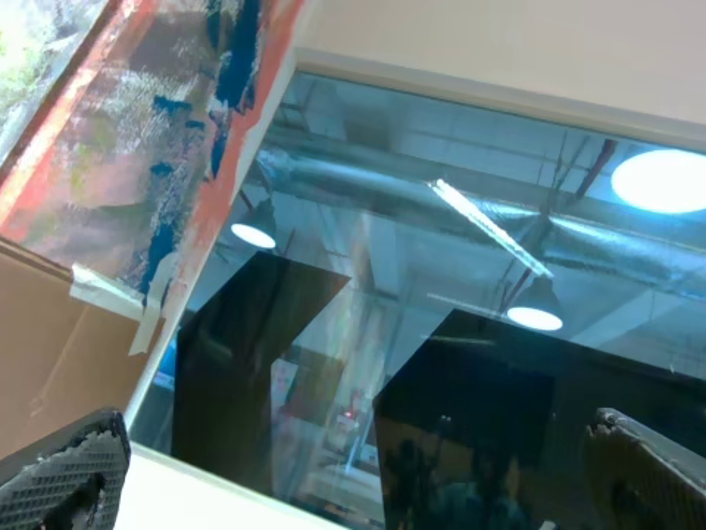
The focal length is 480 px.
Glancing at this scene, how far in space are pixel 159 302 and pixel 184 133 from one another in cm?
30.9

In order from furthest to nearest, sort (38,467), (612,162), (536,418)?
1. (612,162)
2. (536,418)
3. (38,467)

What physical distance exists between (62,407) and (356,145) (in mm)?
749

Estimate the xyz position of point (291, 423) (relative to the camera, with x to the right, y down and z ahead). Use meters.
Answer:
(-0.112, 0.290, 0.874)

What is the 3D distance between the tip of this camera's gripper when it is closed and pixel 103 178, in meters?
0.694

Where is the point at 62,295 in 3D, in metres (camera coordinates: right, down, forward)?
(-0.400, 0.041, 0.652)

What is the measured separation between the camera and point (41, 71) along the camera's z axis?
1.789 ft

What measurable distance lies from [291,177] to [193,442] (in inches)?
22.50

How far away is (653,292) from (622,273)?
6.4cm

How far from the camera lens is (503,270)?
3.096ft

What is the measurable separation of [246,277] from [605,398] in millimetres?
712

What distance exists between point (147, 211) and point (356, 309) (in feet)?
1.368

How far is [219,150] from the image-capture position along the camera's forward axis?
0.942 meters

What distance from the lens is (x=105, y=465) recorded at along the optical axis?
8.8 cm

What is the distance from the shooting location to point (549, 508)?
78.4cm

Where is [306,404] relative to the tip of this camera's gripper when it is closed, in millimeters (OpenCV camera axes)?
(-85, 223, 788)

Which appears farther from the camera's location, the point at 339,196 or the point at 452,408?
the point at 339,196

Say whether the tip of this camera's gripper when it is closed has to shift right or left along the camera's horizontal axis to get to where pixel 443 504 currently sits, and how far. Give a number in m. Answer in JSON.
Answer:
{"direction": "right", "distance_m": 0.153}

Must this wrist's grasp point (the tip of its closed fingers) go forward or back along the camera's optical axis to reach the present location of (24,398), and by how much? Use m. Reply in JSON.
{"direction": "forward", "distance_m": 0.536}

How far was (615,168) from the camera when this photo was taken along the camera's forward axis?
1011 mm

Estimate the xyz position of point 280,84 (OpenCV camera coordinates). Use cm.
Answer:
(-17.0, -42.1, 111.4)

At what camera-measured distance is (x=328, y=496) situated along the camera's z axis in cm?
82.4

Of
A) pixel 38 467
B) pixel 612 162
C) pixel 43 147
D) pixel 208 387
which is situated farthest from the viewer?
pixel 612 162

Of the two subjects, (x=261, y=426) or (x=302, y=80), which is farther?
(x=302, y=80)

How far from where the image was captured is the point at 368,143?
42.27 inches

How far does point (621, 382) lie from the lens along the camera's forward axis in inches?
33.50

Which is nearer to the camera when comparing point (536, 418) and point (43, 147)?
point (43, 147)
